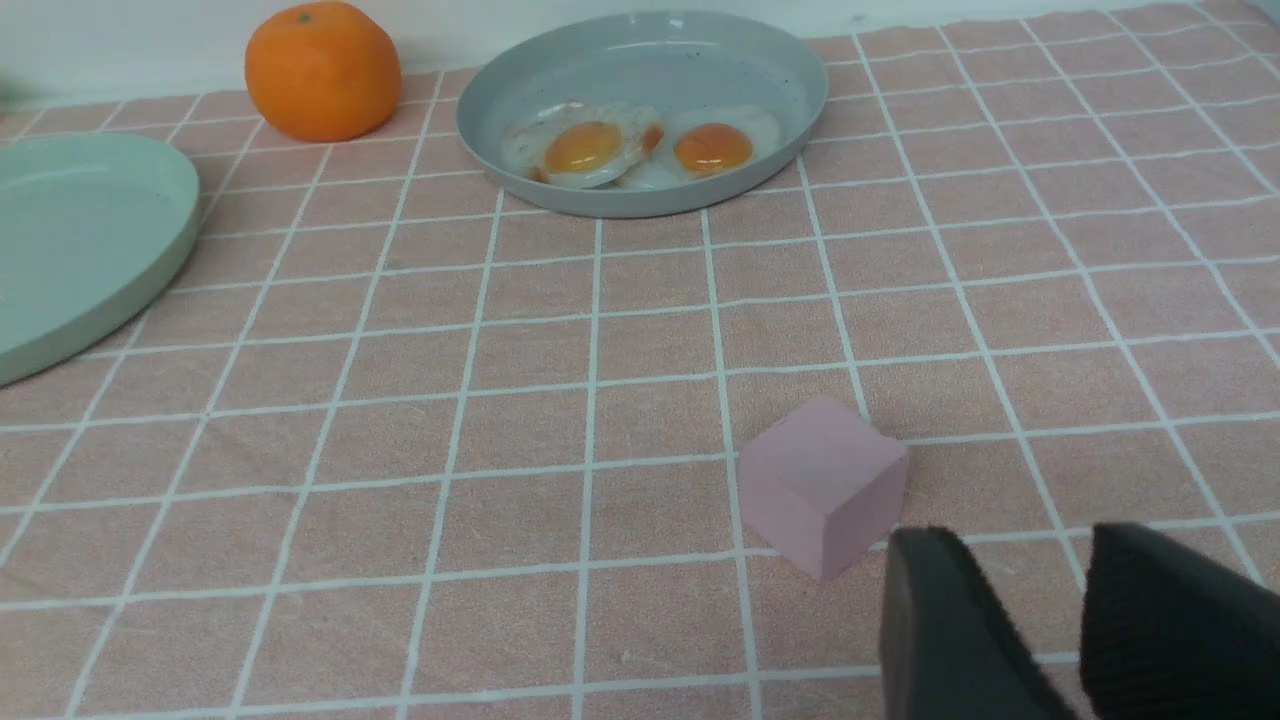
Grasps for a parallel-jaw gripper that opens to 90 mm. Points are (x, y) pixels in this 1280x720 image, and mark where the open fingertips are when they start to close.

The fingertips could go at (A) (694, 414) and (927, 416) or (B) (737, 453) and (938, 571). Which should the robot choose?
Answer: B

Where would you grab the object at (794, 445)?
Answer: [[690, 525], [951, 522]]

